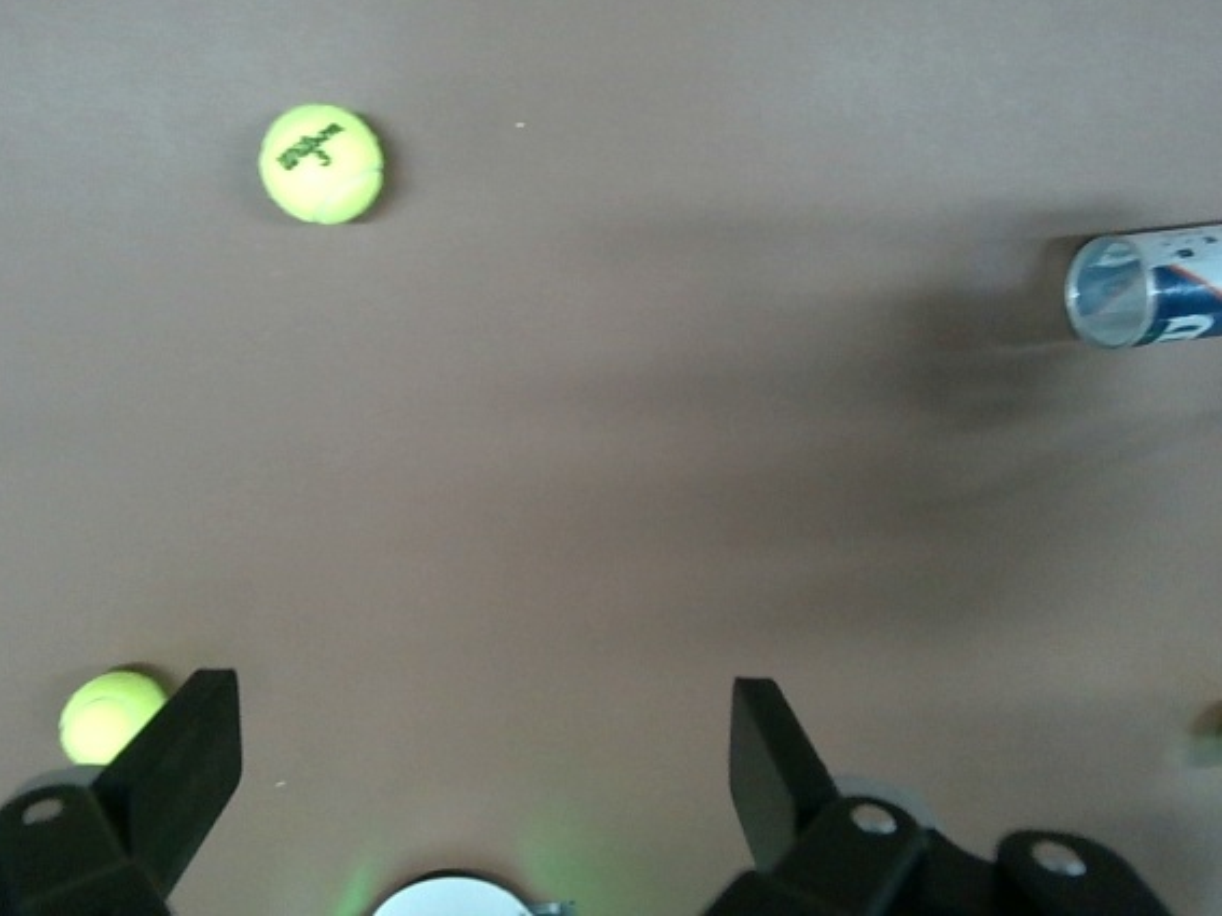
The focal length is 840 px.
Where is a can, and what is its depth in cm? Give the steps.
Location: (1139, 289)
Endpoints: (1139, 233), (1152, 343)
Apparent span = sqrt((1152 - 1139)**2 + (343 - 233)**2) = 111 px
Physical span ~ 7.3 cm
Depth = focal length * physical span / apparent span = 840 * 7.3 / 111 = 55.2 cm
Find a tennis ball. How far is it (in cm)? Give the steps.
Location: (320, 151)
Endpoints: (259, 164), (382, 164)
Apparent span = 382 - 259 = 123 px
Physical span ~ 6.9 cm
Depth = focal length * physical span / apparent span = 840 * 6.9 / 123 = 47.1 cm
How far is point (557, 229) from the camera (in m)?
0.547
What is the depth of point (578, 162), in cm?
53.6
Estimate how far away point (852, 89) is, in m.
0.537
